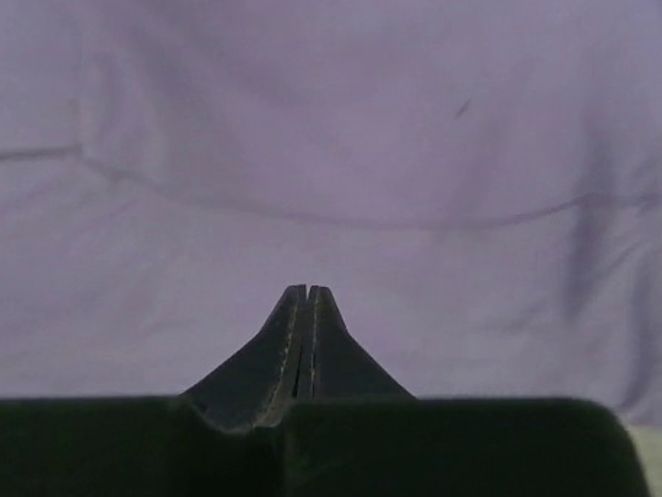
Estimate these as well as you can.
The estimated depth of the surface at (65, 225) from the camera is 9.3 in.
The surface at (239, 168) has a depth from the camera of 9.1 in.
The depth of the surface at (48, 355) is 10.3 in.
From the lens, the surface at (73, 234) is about 9.4 in away.
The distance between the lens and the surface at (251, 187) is 9.2 in.
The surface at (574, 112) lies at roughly 8.8 in from the camera.
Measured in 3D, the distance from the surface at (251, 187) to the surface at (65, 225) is 3.1 in.
